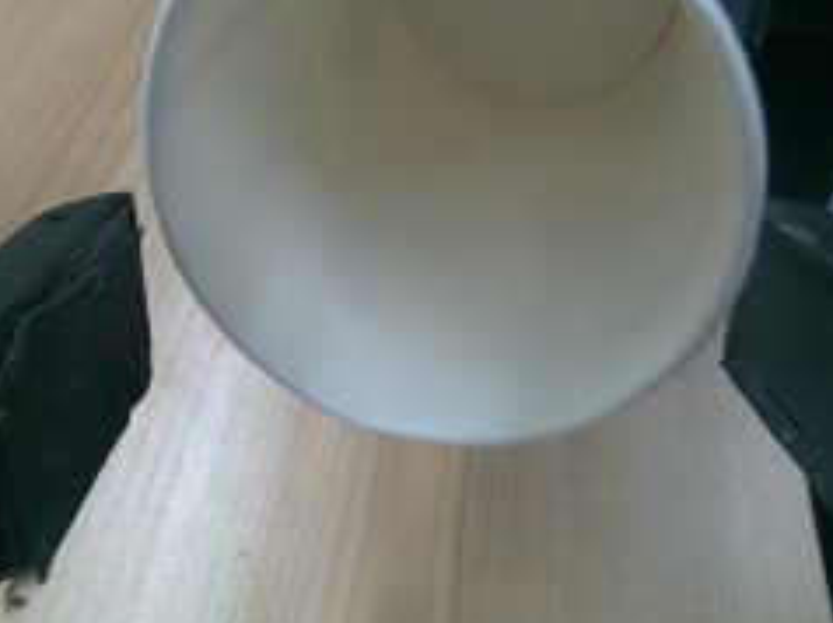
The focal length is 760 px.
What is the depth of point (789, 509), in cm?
18.6
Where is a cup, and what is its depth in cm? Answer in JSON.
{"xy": [456, 127], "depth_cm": 12.9}
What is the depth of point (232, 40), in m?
0.086
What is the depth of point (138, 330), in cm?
9.7
